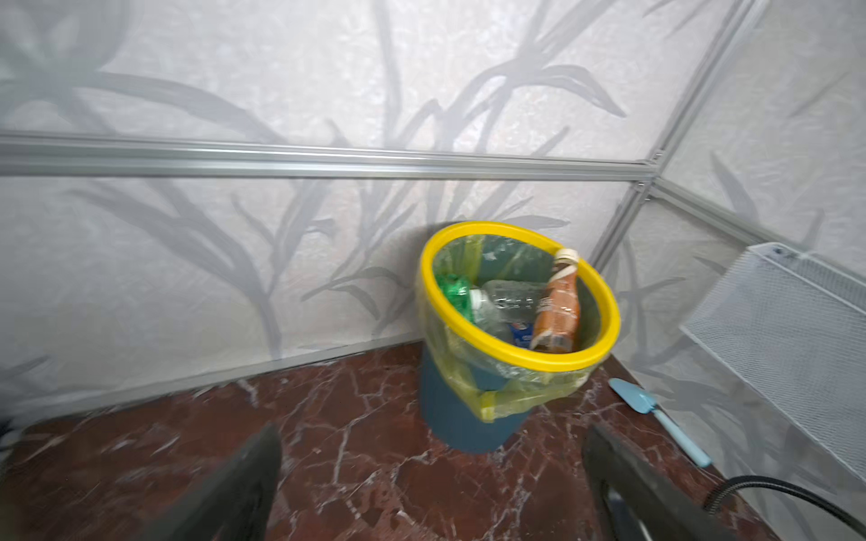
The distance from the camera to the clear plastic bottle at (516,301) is 18.6 in.
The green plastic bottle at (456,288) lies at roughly 17.2 in from the camera.
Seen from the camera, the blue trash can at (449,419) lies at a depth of 19.2 in.
